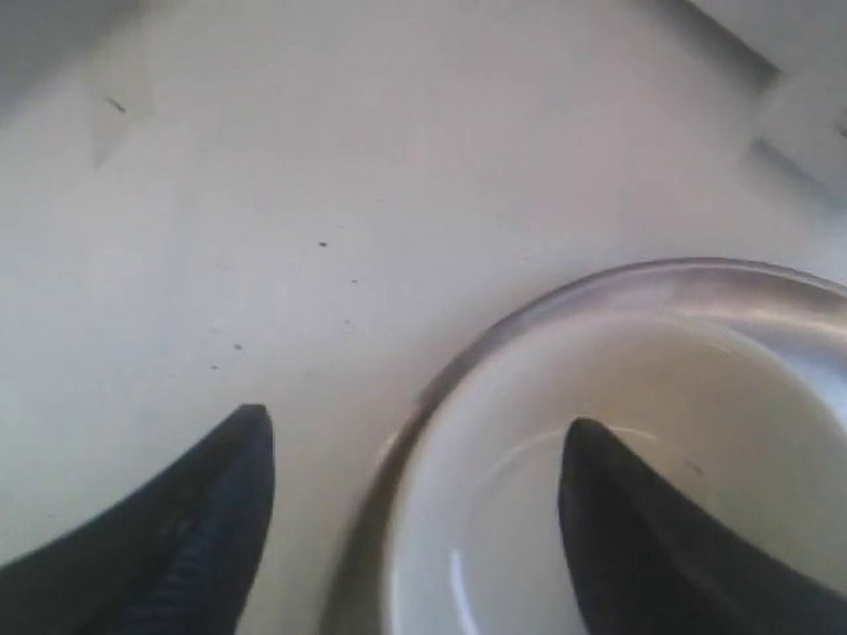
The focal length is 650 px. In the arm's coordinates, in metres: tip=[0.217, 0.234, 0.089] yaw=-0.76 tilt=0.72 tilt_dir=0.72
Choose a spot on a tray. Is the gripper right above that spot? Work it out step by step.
Tray: pixel (794, 332)
Where the gripper would land: (390, 489)
Error right in the image: about 0.121 m
Error up in the image: about 0.048 m
Image right, in the arm's axes = (cos(yaw), sin(yaw)) = (cos(-0.76), sin(-0.76)) = (0.725, -0.689)
Image up, in the arm's axes = (-sin(yaw), cos(yaw)) = (0.689, 0.725)
Move = error right * image right + error up * image up = 0.121 * (0.725, -0.689) + 0.048 * (0.689, 0.725) = (0.121, -0.049) m
Goal = tip + move = (0.217, 0.234) + (0.121, -0.049) = (0.338, 0.185) m
Distance to move = sqrt(0.121^2 + (-0.049)^2) = 0.131 m
Lined up (within 0.02 m)? 0.131 >= 0.02, so no
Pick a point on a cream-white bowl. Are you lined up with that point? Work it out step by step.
Cream-white bowl: pixel (490, 531)
Where the gripper would land: (390, 489)
Error right in the image: about 0.027 m
Error up in the image: about -0.011 m
Image right, in the arm's axes = (cos(yaw), sin(yaw)) = (cos(-0.76), sin(-0.76)) = (0.725, -0.689)
Image up, in the arm's axes = (-sin(yaw), cos(yaw)) = (0.689, 0.725)
Move = error right * image right + error up * image up = 0.027 * (0.725, -0.689) + (-0.011) * (0.689, 0.725) = (0.012, -0.027) m
Goal = tip + move = (0.217, 0.234) + (0.012, -0.027) = (0.229, 0.207) m
Distance to move = sqrt(0.012^2 + (-0.027)^2) = 0.030 m
Lined up (within 0.02 m)? 0.030 >= 0.02, so no
